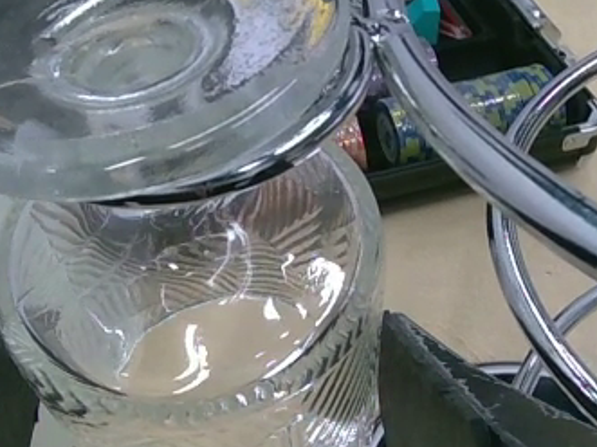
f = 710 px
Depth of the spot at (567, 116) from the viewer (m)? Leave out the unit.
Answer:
0.365
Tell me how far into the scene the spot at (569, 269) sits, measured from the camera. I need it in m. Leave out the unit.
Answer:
0.345
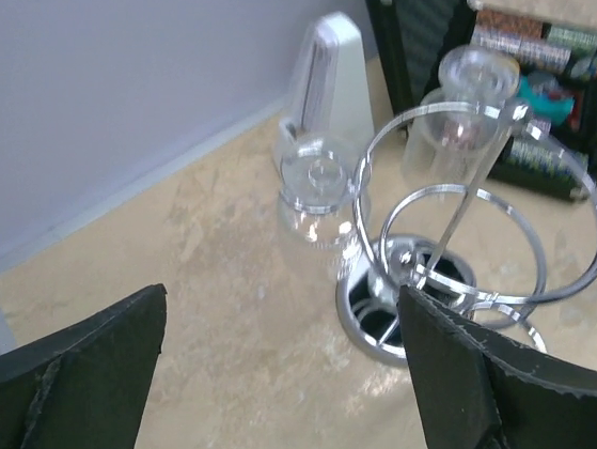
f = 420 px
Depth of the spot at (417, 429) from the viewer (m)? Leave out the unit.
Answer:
0.396
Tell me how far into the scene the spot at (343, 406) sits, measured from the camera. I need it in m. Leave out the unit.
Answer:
0.408
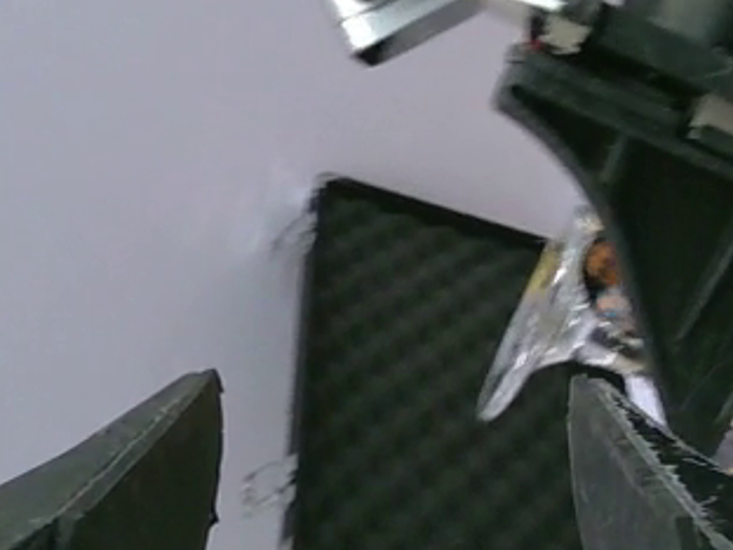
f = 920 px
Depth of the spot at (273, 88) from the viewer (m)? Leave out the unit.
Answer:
0.645
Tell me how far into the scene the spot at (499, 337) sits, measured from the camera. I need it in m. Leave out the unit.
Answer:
0.632
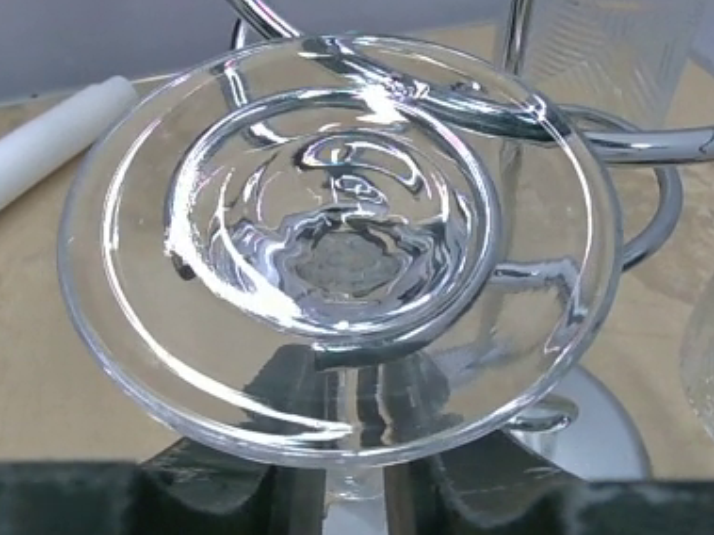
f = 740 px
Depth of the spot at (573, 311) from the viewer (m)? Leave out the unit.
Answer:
0.092
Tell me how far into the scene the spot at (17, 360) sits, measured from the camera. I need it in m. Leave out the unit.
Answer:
0.368
